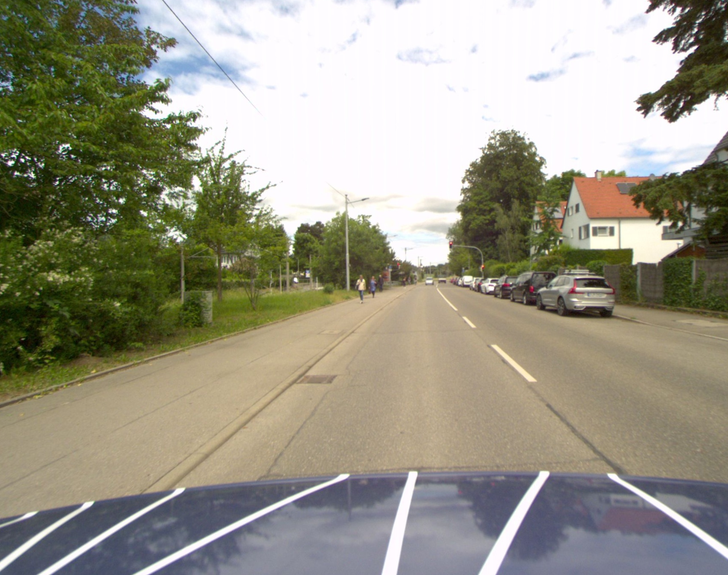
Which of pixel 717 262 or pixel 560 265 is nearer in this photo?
pixel 717 262

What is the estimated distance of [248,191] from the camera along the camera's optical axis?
62.5ft

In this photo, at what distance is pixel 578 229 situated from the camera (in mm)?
38055

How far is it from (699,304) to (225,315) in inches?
718

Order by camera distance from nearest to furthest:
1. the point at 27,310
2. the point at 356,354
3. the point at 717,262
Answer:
the point at 27,310, the point at 356,354, the point at 717,262

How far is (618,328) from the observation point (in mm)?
12538

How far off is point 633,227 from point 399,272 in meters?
40.6

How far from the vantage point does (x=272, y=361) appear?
8190 mm

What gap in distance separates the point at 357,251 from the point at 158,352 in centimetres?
2693

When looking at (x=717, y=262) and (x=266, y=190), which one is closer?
(x=717, y=262)

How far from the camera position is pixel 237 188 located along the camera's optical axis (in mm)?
17517

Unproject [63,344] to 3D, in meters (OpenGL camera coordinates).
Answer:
(-5.00, -0.95, -7.37)

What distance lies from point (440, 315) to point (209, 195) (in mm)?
11251

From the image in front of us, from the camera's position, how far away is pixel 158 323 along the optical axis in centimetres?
956

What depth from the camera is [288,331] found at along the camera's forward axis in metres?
12.4

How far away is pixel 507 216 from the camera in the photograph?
191ft

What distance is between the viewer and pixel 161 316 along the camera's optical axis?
31.2 ft

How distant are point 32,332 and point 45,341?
0.73 metres

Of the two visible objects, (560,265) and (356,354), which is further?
(560,265)

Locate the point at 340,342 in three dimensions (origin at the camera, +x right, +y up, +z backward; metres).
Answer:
(-0.51, -1.40, -10.16)

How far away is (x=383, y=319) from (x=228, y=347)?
6784 millimetres

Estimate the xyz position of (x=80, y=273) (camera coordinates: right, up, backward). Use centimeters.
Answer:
(-537, 29, -830)

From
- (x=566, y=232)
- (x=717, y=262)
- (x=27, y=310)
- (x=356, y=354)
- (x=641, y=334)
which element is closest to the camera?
(x=27, y=310)
